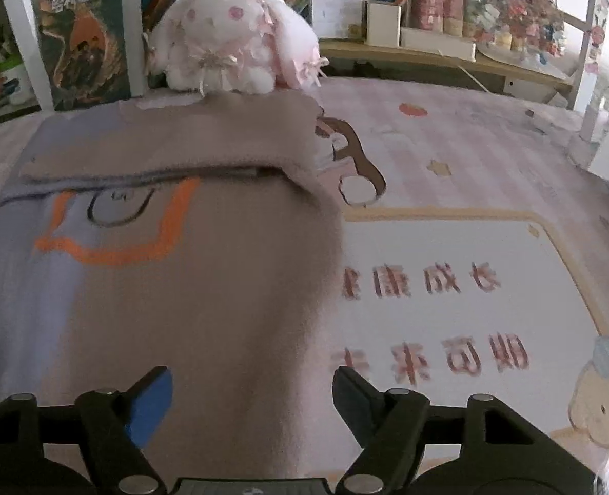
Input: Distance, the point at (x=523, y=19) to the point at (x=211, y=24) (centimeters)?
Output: 49.4 cm
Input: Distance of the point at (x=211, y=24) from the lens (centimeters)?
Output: 40.9 cm
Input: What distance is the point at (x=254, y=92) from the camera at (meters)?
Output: 0.465 m
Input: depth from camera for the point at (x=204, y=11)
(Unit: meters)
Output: 0.401 m
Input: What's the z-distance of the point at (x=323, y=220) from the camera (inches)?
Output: 11.1 in
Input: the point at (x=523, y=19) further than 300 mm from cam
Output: Yes
